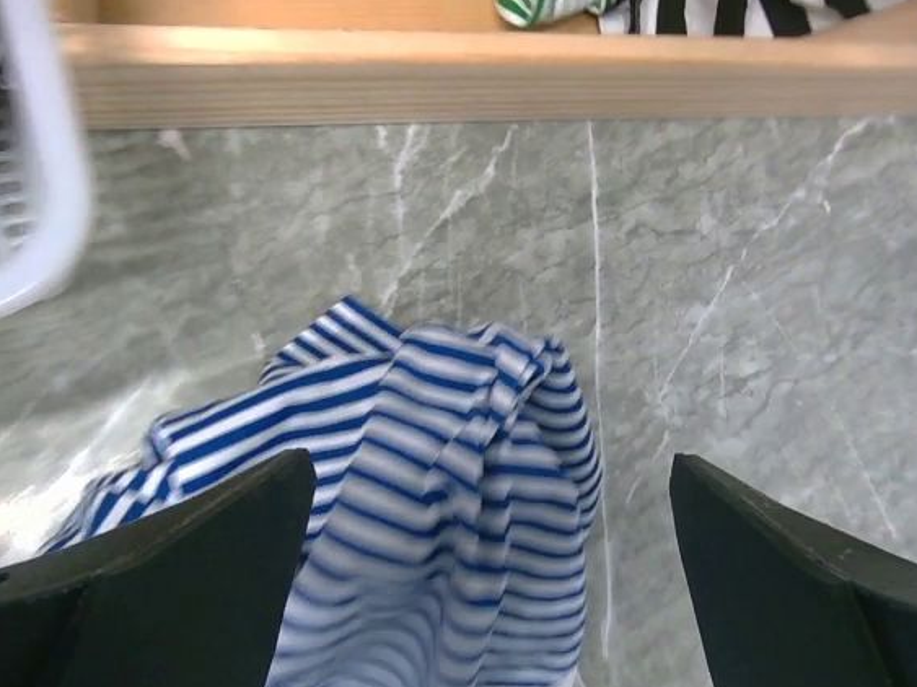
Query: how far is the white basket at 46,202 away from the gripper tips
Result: 156 mm
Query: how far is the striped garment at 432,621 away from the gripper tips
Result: 71 mm
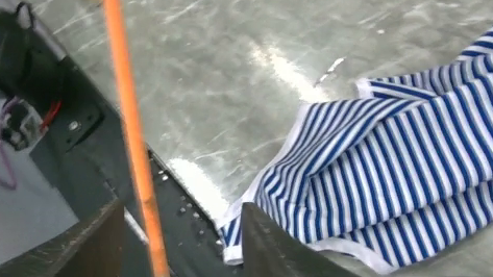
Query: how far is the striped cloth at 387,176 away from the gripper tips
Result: 246 mm
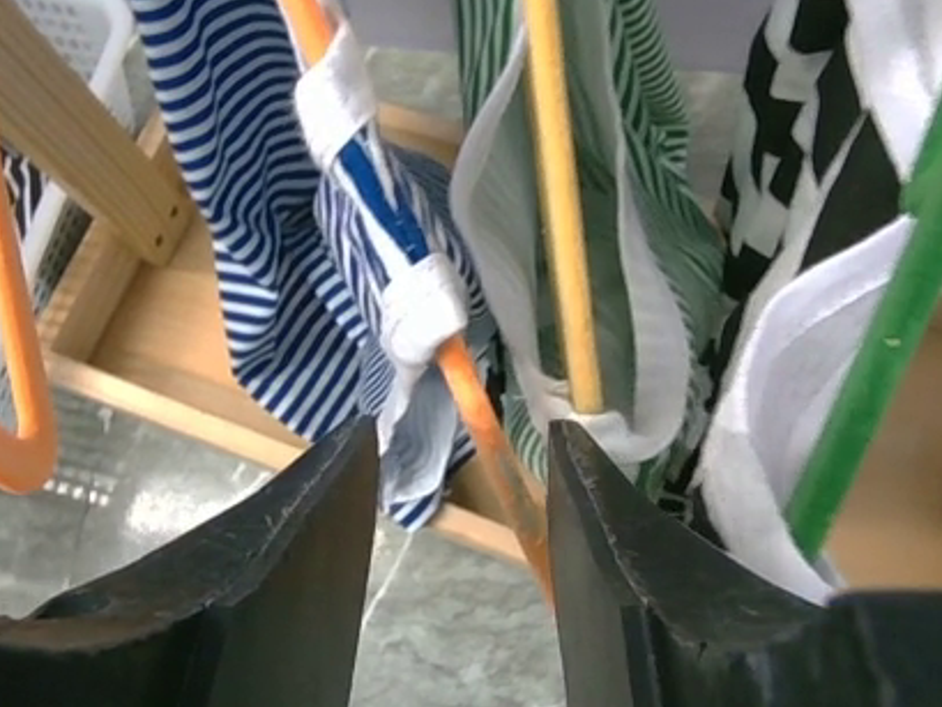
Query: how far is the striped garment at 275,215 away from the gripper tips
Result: 283 mm
